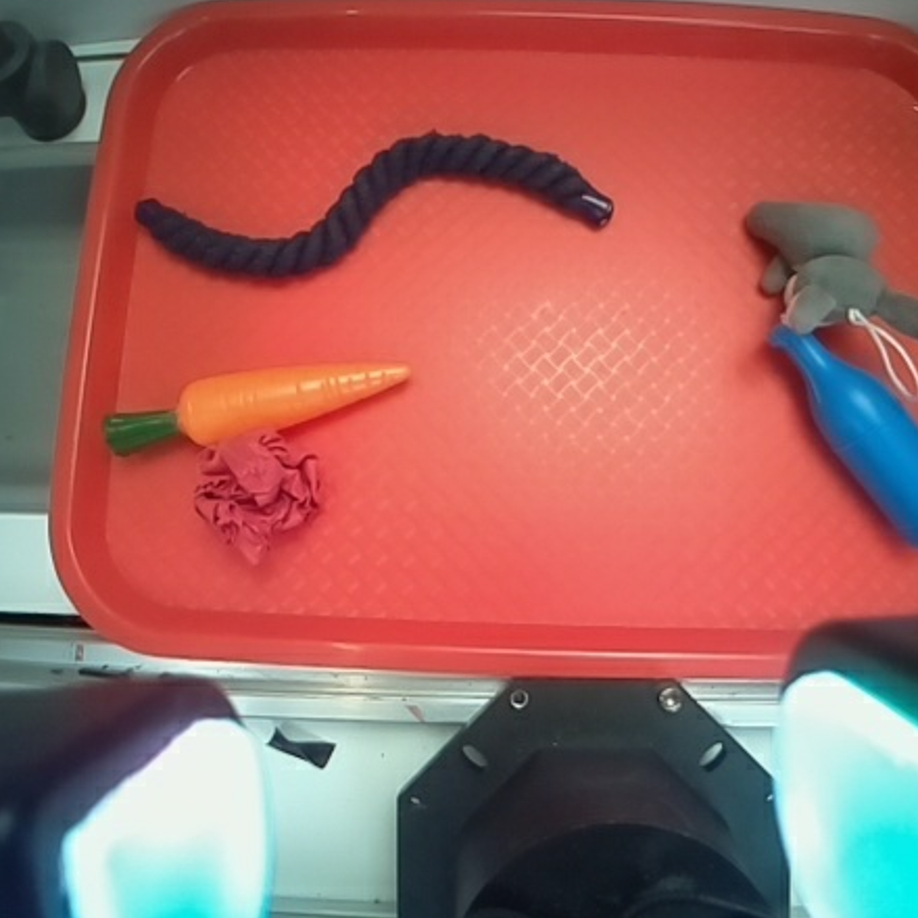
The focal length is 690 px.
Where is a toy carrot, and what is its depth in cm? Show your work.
Location: (268, 403)
Edges: (105, 438), (398, 365)
Size in pixels = sqrt((398 - 105)**2 + (438 - 365)**2) = 302 px
Real size ~ 12.4 cm
Depth = focal length * real size / size in pixels = 690 * 12.4 / 302 = 28.3 cm
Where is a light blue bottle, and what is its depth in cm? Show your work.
Location: (879, 443)
Edges: (838, 458), (901, 406)
Size in pixels = sqrt((901 - 838)**2 + (458 - 406)**2) = 82 px
Real size ~ 3.2 cm
Depth = focal length * real size / size in pixels = 690 * 3.2 / 82 = 26.9 cm
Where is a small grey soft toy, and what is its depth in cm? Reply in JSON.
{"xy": [831, 263], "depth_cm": 27.9}
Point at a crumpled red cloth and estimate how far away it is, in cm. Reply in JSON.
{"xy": [255, 499], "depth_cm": 26.1}
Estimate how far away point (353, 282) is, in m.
0.302
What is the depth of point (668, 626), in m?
0.289
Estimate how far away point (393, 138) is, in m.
0.311
